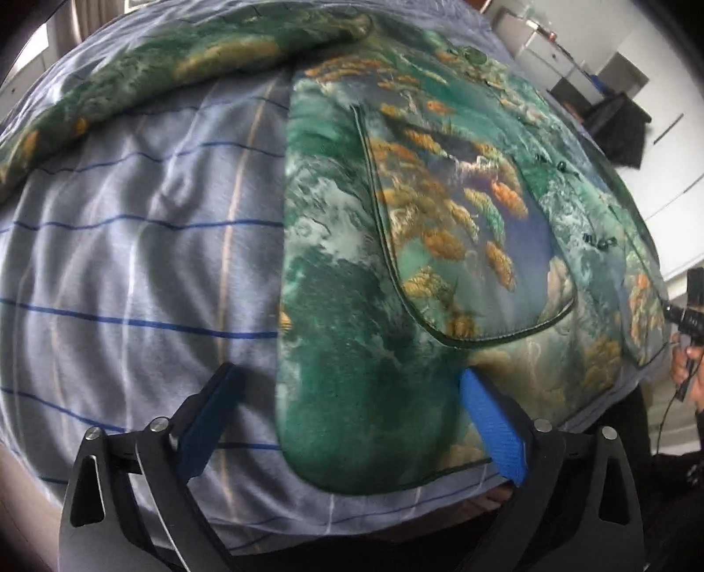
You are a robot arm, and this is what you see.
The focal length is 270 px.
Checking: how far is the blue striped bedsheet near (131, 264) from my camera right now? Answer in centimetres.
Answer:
10.5
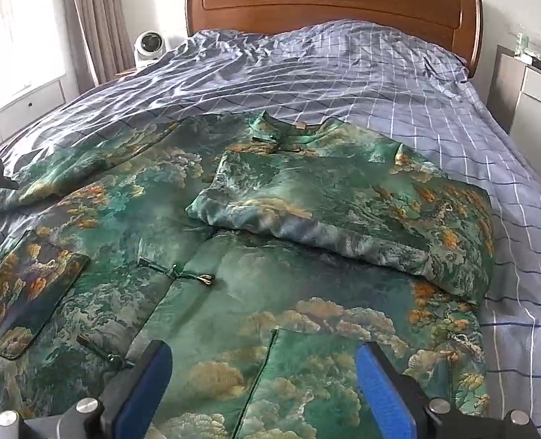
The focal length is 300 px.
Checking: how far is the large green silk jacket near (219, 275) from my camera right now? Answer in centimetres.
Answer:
25.5
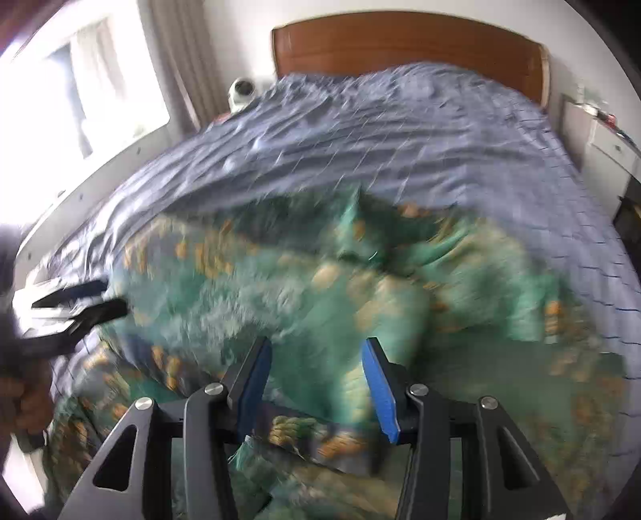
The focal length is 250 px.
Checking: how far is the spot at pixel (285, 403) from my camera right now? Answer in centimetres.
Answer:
15.5
